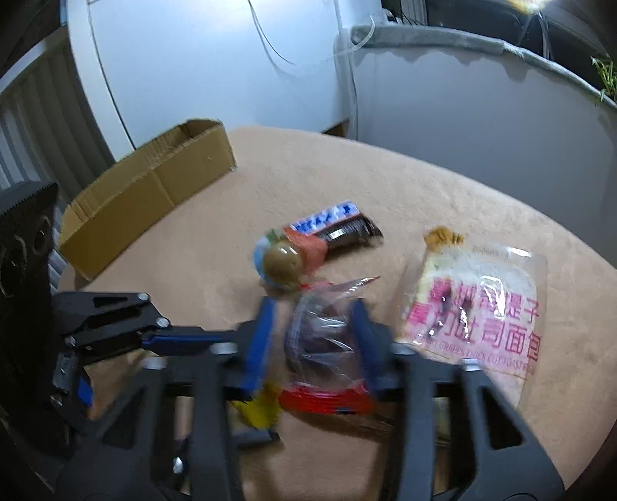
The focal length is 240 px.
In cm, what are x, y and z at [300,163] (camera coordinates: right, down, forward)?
(-1.1, -9.4, 26.9)

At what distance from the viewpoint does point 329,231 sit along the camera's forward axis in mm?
161

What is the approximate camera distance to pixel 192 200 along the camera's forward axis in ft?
0.841

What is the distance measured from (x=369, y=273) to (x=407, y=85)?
0.613 metres

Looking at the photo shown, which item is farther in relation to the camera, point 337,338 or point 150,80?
point 150,80

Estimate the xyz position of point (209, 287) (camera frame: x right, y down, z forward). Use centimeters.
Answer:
(-7.6, 3.3, 16.7)

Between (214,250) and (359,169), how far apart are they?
168mm

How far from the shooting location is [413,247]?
0.165 m

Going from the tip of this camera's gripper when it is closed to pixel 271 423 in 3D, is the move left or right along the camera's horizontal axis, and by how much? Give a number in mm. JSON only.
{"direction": "left", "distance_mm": 21}

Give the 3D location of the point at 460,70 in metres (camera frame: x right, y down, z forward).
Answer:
(0.369, -0.423, 0.371)

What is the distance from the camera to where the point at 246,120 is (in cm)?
45.9

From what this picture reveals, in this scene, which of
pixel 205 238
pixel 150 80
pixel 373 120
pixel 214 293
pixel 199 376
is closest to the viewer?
pixel 199 376

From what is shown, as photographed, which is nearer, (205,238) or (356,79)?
(205,238)

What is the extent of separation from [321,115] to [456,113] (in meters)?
0.383

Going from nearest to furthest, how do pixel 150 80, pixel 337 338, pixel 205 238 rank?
1. pixel 337 338
2. pixel 205 238
3. pixel 150 80

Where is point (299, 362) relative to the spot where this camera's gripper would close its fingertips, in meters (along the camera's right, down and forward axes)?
(-0.006, 0.018, -0.029)

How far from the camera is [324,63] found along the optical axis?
0.523 meters

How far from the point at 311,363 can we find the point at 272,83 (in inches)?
22.05

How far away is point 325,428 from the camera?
0.094m

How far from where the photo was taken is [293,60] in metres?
0.454

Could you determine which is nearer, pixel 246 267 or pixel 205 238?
pixel 246 267

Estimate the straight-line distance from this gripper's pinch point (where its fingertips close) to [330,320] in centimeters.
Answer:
2.3

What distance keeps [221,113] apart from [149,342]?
1.479 ft

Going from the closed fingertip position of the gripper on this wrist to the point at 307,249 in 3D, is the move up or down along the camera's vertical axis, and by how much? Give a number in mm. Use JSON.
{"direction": "up", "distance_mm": 33}

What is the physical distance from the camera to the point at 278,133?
34.7 cm

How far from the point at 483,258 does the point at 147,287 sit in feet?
0.822

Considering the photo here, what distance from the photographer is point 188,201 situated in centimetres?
25.6
